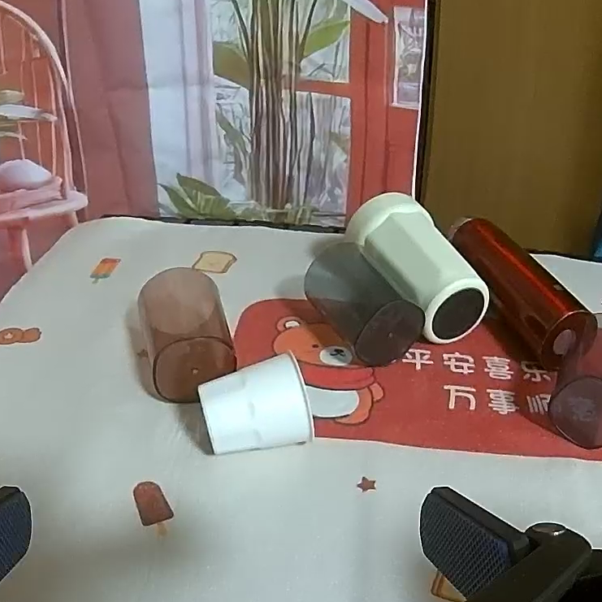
**Farther one, the brown translucent cup at pixel (181, 313) or the small white paper cup at pixel (257, 405)?**
brown translucent cup

**What does the small white paper cup at pixel (257, 405) measure across, in centimeters? Digits only.**
6.6

**Would you say the brown translucent cup at pixel (181, 313) is wider than 10 cm?**
No.

